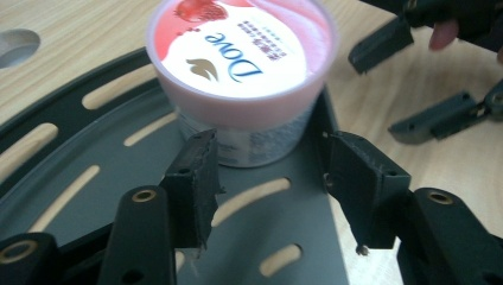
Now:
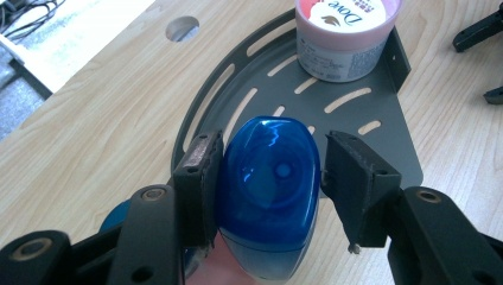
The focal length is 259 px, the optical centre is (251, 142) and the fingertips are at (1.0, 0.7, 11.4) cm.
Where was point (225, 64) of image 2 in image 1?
[30, 121]
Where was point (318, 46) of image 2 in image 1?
[188, 114]
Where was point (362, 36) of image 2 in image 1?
[261, 105]
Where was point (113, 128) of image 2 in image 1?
out of view
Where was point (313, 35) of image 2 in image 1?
[174, 95]
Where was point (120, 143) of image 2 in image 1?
out of view
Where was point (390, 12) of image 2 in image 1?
[314, 64]
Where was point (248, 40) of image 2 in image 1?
[78, 86]
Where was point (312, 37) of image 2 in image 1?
[174, 98]
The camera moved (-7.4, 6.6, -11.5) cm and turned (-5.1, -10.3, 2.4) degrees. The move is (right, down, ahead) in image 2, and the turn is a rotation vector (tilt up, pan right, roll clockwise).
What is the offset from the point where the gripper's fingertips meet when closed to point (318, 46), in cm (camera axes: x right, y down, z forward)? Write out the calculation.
Match in image 1: (188, 114)
Lens distortion: small
With the camera's turn undone = (188, 114) rotated by (5.1, 10.3, -2.4) degrees = (234, 93)
Disparity in x = 234 - 318 = -84 px
Pixels from centre = 234 - 251 = -17 px
Depth = (focal length × move right - pixels from centre × move ahead) / disparity = (259 × (-7.4) - (-17) × (-11.5)) / (-84) = (-1916.6 - 195.5) / (-84) = -2112.1 / (-84) = 25.1 cm
Right of the camera = (x - centre x) × depth / focal length = (318 - 251) × 25.1 / 259 = 6.5 cm
Down from the camera = (y - centre y) × depth / focal length = (46 - 142) × 25.1 / 259 = -9.3 cm
From the fingertips = (right, down, depth) - fingertips = (6.5, -9.3, 25.1) - (1.0, 0.7, 11.4) = (5.5, -10.0, 13.7) cm
Between the fingers? no
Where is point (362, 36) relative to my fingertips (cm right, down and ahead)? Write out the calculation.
Match in image 1: (261, 105)
Lens distortion: small
With the camera's turn undone = (261, 105) rotated by (5.1, 10.3, -2.4) degrees = (307, 78)
Disparity in x = 307 - 362 = -55 px
Pixels from centre = 307 - 251 = 56 px
Depth = (focal length × move right - pixels from centre × move ahead) / disparity = (259 × (-7.4) - 56 × (-11.5)) / (-55) = (-1916.6 - (-644)) / (-55) = -1272.6 / (-55) = 23.1 cm
Right of the camera ≈ 10.0 cm
Down from the camera ≈ -9.6 cm
From the fingertips = (right, down, depth) - fingertips = (10.0, -9.6, 23.1) - (1.0, 0.7, 11.4) = (9.0, -10.3, 11.7) cm
Between the fingers? no
